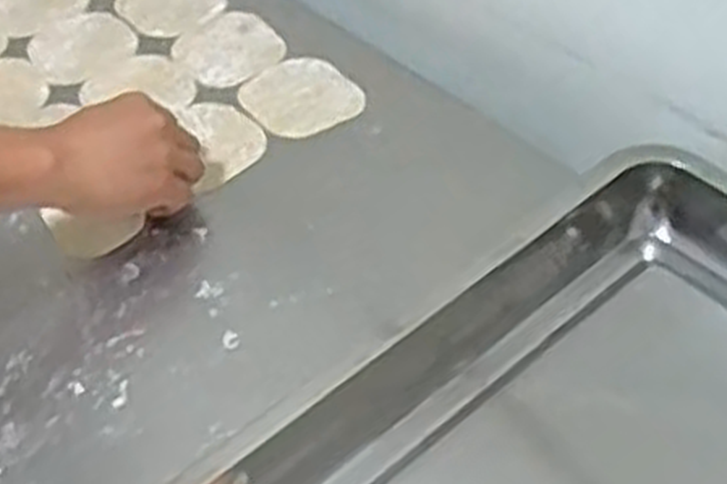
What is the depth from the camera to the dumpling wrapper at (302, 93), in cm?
82.3
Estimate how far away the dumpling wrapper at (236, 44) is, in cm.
87.0
